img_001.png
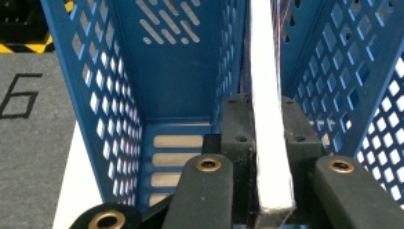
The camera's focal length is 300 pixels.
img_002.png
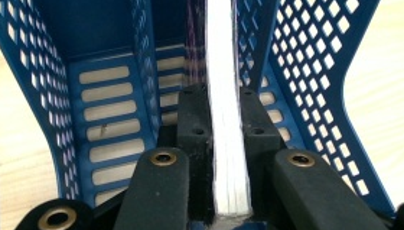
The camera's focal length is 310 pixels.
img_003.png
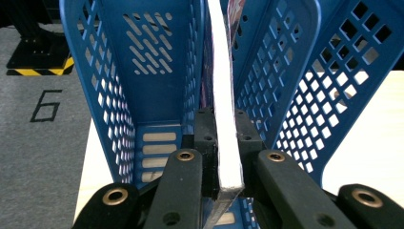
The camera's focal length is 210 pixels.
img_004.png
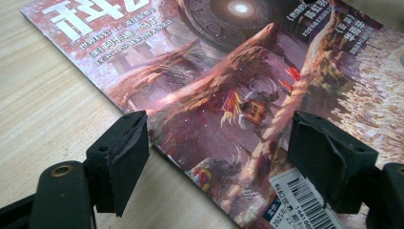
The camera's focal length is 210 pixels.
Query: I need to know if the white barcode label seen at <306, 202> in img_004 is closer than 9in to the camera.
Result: Yes
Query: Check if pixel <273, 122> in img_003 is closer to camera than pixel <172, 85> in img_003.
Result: Yes
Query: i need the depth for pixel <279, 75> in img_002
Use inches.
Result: 15.2
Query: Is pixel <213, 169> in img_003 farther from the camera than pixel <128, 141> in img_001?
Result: No
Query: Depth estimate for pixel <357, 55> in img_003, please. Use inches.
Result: 8.1
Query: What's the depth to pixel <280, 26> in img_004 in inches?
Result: 6.0
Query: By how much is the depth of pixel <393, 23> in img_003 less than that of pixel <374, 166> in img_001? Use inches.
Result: 4.9
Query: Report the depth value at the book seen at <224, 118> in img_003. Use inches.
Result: 3.3
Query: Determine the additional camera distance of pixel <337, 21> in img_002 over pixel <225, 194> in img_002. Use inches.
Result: 7.6
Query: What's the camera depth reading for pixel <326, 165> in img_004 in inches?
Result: 2.8
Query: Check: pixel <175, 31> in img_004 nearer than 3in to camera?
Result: No
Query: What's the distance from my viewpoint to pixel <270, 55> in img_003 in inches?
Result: 8.5
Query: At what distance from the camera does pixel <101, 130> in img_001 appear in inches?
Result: 8.0
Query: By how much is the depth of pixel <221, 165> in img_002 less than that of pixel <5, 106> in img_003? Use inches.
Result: 38.4
